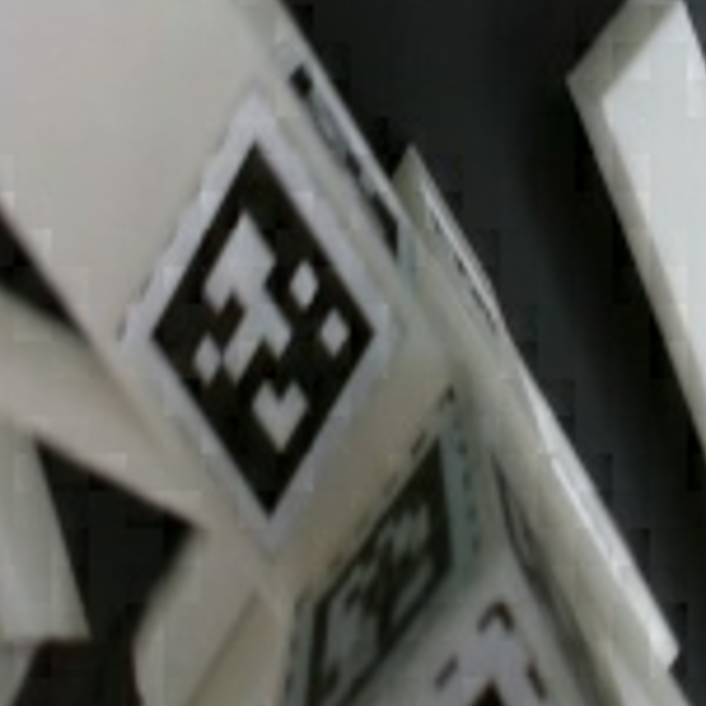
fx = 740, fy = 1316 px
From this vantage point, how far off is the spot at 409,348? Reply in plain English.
Its depth is about 9.0 cm.
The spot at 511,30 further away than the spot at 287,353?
Yes.
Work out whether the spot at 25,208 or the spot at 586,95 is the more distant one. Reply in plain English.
The spot at 586,95, it's more distant.
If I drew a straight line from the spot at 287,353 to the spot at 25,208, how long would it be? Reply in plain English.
That's roughly 3.2 cm.
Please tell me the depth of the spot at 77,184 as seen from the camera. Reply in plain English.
It's roughly 8.9 cm from the lens.
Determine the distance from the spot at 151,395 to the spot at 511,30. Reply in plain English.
The distance is about 12.0 cm.
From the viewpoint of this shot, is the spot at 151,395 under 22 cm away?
Yes.
